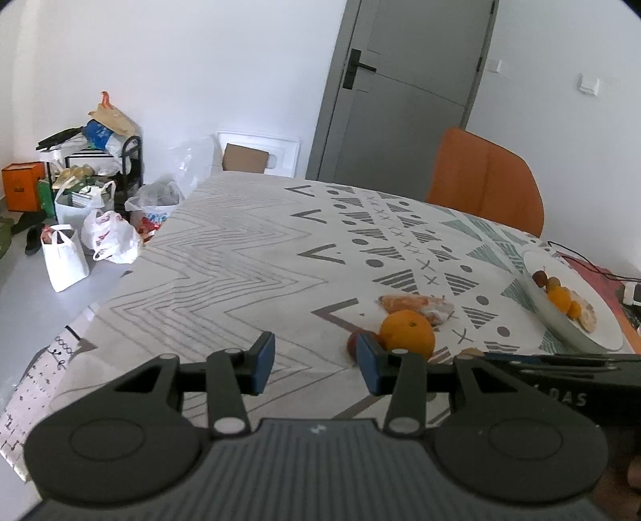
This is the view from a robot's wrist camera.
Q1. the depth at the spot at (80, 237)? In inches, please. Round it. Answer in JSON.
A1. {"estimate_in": 44}

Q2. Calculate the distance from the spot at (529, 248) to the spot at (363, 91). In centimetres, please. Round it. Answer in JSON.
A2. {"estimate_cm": 133}

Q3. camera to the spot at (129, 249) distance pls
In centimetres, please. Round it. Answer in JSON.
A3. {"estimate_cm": 120}

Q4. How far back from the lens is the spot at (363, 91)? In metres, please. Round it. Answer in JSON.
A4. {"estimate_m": 1.42}

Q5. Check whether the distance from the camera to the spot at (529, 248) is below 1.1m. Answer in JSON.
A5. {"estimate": true}

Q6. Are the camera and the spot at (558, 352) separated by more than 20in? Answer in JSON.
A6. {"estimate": false}

